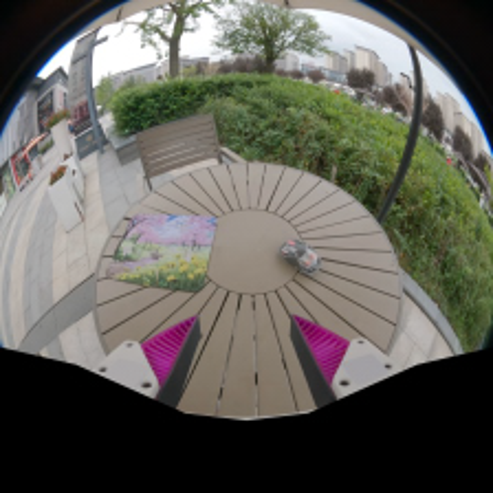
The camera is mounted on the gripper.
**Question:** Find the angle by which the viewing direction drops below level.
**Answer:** 51°

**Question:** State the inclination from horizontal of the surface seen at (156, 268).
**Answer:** 1°

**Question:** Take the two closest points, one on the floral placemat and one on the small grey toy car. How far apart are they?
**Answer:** 6.2 inches

